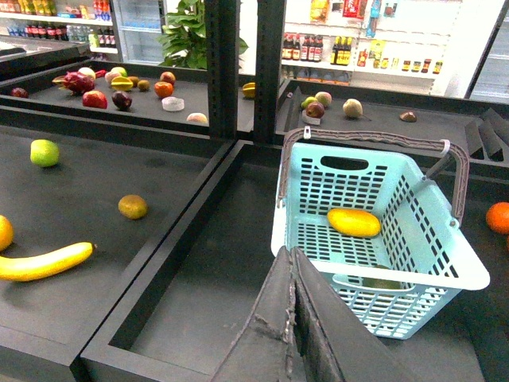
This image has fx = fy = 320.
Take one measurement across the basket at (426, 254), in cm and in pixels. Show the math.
Real size ≈ 29.2 cm
Edges: (274, 224), (468, 243)
Size in pixels = √((468 − 274)² + (243 − 224)²) = 195 px
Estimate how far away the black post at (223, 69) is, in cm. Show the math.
Real size ≈ 8.9 cm
Edges: (207, 69), (238, 69)
Size in pixels = 238 − 207 = 31 px
Depth = focal length × real size ÷ size in pixels = 320 × 8.9 ÷ 31 = 91.9 cm
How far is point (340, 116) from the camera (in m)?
1.477
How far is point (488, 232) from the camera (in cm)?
78.9
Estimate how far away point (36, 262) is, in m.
0.609
